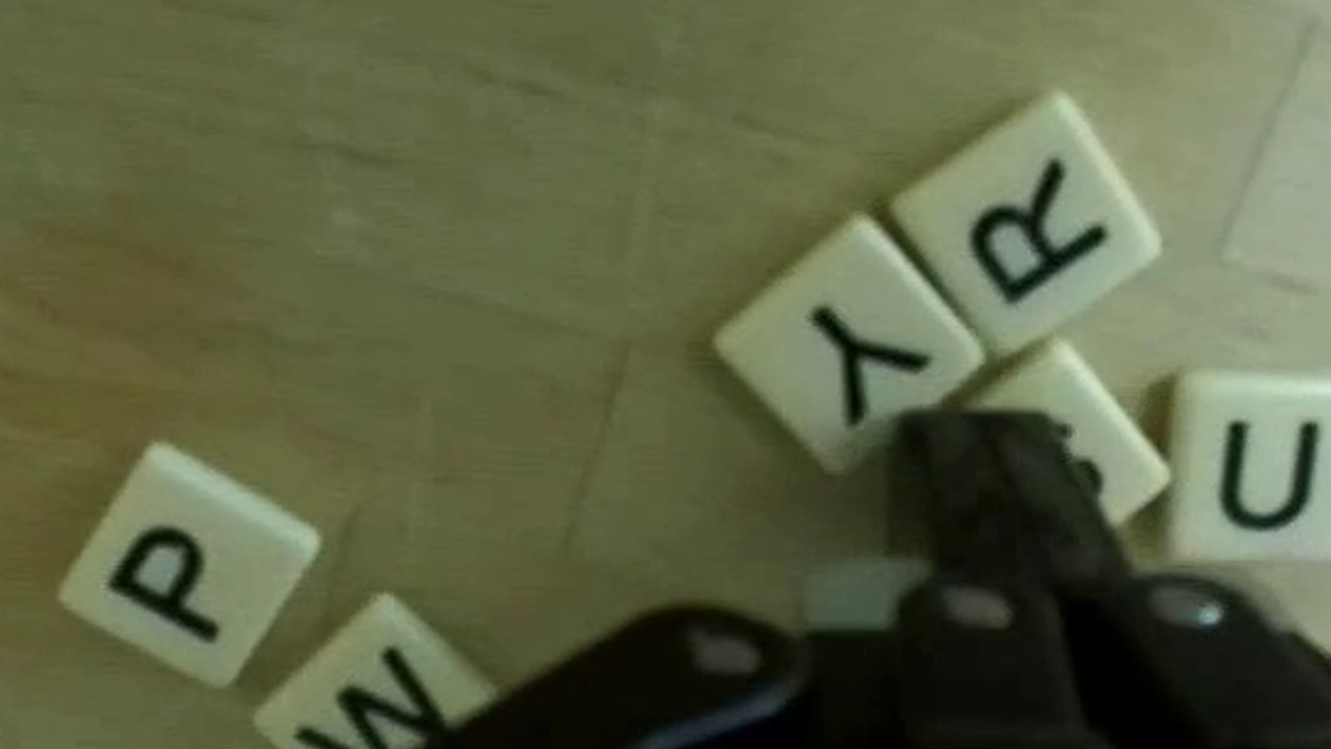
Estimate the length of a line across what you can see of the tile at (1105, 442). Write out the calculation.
Actual size: about 2.0 cm
Edge pixels: (1008, 366), (1164, 489)
Size in pixels = sqrt((1164 - 1008)^2 + (489 - 366)^2) = 199 px
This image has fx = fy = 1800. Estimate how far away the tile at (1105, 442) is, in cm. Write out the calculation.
Depth = focal length * actual size / size in pixels = 1800 * 2.0 / 199 = 18.1 cm
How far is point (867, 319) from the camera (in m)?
0.166
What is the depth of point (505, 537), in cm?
17.6
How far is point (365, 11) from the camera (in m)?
0.159
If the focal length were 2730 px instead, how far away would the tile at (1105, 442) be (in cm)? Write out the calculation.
Depth = focal length * actual size / size in pixels = 2730 * 2.0 / 199 = 27.4 cm
